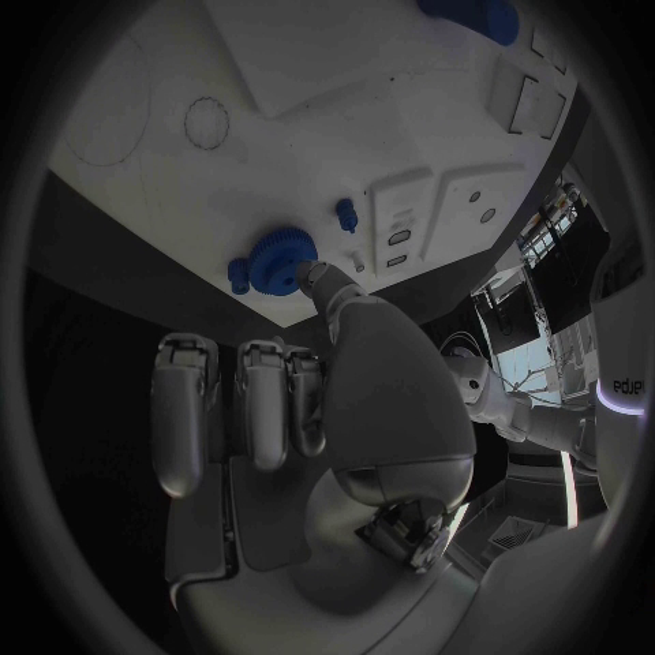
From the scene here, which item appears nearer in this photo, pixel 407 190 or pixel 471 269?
pixel 407 190

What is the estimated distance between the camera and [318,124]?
75mm

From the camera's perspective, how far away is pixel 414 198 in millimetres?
125

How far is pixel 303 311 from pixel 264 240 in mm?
143

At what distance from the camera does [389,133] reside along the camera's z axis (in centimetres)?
8.3

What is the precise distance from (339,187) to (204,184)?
8.9 cm

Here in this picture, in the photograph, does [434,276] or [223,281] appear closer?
[223,281]

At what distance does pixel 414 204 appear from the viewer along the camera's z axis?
0.13m

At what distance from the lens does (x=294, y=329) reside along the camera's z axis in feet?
1.08

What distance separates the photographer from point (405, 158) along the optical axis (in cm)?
9.9

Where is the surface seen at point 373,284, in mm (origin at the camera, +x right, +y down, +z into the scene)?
(71, -49, 252)

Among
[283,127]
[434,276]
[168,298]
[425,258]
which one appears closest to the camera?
[283,127]

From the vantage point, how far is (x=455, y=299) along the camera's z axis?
1.470ft

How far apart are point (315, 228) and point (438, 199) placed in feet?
0.37

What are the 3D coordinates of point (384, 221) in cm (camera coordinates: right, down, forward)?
(5.2, -7.2, 14.2)

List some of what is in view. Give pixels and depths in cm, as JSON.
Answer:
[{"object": "gear", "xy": [283, 261], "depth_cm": 13.8}]

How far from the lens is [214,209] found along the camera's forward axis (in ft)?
0.32

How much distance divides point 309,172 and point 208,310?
18.1 centimetres
